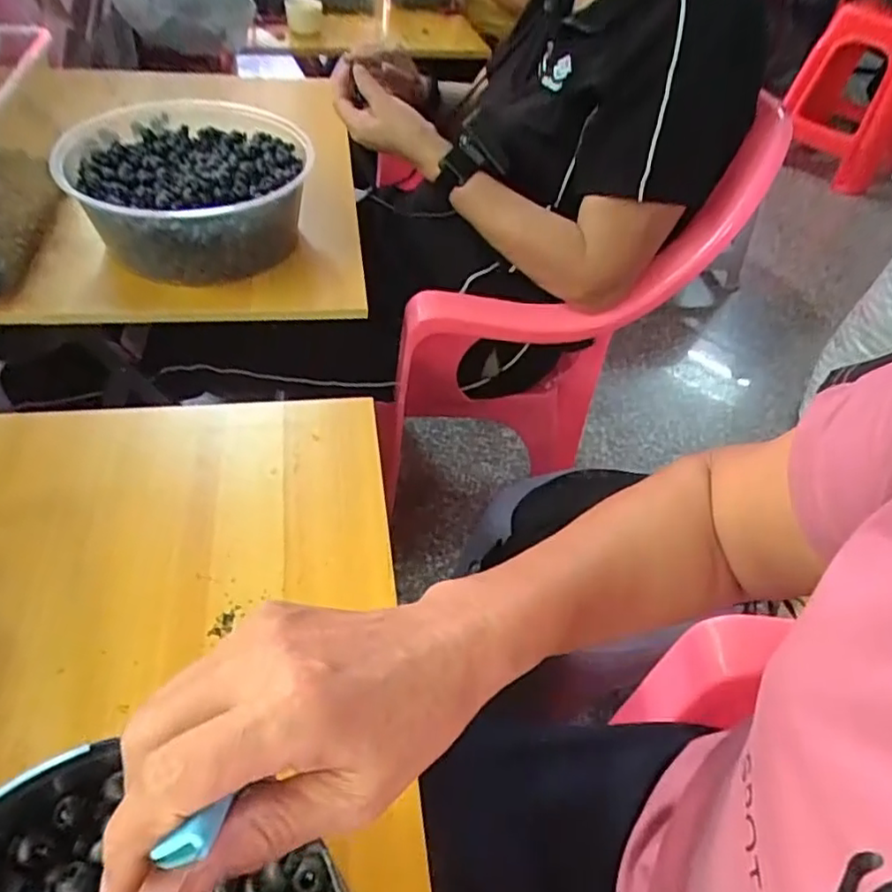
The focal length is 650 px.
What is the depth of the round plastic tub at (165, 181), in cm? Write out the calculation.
Opposite edges: (48, 168), (312, 168)
True size ≈ 28.5 cm
Size in the image = 312 - 48 = 264 px
Distance from the camera = focal length * true size / size in the image = 650 * 28.5 / 264 = 70.2 cm
